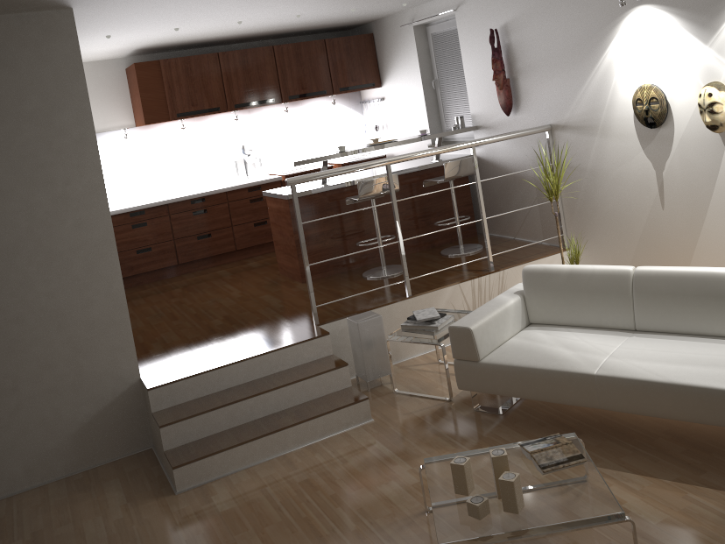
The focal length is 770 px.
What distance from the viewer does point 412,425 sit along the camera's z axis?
189 inches

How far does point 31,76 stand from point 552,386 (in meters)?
3.50

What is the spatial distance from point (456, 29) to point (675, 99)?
289 cm

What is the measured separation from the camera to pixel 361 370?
215 inches

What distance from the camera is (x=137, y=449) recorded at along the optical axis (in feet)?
16.9

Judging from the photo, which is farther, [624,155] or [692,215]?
[624,155]

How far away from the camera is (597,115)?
223 inches

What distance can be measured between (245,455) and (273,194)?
9.42 feet

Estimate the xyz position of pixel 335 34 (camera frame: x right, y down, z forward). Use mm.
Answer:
(-334, -2879, 9064)

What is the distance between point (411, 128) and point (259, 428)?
4480 mm

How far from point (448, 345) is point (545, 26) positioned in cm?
263

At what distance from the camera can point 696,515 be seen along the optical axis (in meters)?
3.46

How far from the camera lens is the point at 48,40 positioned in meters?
4.54

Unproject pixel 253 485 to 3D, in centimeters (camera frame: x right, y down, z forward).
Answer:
(-59, 113, 445)

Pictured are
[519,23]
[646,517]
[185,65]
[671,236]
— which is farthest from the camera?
[185,65]

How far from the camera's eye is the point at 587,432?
4329mm

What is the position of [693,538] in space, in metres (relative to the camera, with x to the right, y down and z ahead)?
(1.35, 1.07, 3.32)

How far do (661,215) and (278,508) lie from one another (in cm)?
321

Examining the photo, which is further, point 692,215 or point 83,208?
point 692,215

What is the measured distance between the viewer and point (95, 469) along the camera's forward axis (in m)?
5.02

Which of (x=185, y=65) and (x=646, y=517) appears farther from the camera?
(x=185, y=65)

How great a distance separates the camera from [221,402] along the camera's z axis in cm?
486

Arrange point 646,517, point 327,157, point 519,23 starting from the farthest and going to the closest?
point 327,157 → point 519,23 → point 646,517
